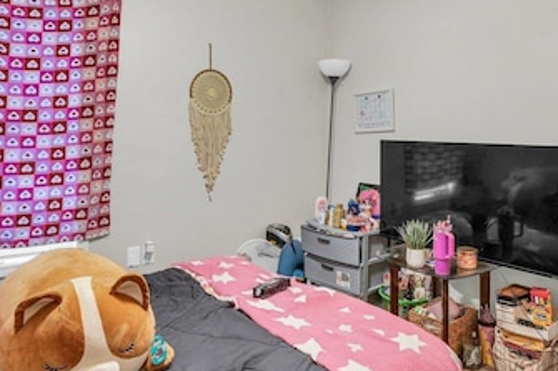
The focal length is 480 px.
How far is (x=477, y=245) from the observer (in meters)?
2.76

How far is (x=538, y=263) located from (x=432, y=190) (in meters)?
0.75

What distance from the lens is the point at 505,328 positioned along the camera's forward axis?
8.67 ft

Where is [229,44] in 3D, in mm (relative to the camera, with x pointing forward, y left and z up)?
(3606, 377, 1091)

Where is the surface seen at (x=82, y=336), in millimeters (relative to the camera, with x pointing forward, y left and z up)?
(1393, 520, -394)

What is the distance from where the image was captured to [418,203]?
3.09 metres

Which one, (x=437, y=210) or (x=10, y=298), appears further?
(x=437, y=210)

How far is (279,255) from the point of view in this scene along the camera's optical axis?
3.82 meters

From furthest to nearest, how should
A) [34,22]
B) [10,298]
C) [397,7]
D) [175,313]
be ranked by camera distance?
[397,7] → [34,22] → [175,313] → [10,298]

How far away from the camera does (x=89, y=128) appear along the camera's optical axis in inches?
122

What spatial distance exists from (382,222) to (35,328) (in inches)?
94.5

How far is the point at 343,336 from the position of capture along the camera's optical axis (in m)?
1.78

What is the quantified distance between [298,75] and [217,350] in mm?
2717

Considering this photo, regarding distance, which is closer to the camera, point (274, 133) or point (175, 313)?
point (175, 313)

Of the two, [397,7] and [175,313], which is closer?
[175,313]

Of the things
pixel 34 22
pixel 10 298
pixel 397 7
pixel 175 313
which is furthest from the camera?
pixel 397 7

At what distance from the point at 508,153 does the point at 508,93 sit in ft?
1.50

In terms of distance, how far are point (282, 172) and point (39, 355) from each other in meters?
2.76

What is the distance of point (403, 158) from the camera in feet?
10.4

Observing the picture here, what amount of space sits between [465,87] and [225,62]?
1752 mm

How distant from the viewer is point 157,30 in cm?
328

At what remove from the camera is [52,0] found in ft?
9.45

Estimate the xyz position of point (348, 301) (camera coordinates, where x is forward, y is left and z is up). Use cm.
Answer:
(212, -30, -48)
